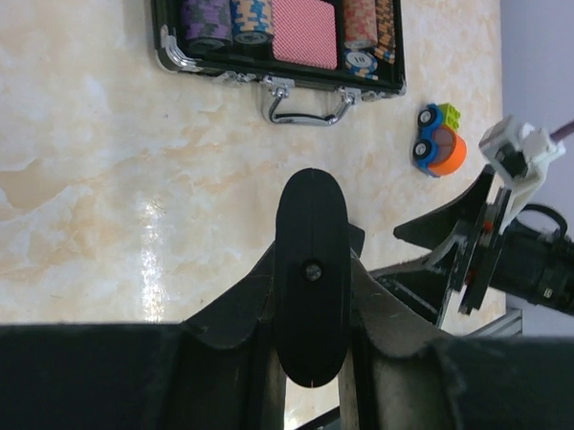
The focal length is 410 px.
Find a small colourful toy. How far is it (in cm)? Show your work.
Position in the image: (440, 148)
Endpoints: (439, 105), (439, 176)
Span in the image = 176 - 105 = 71 px
Actual span: about 9.8 cm
Distance = focal length * actual span / span in the image = 410 * 9.8 / 71 = 56.6 cm
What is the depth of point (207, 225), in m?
0.346
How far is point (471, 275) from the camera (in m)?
0.326
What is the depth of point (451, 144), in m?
0.545
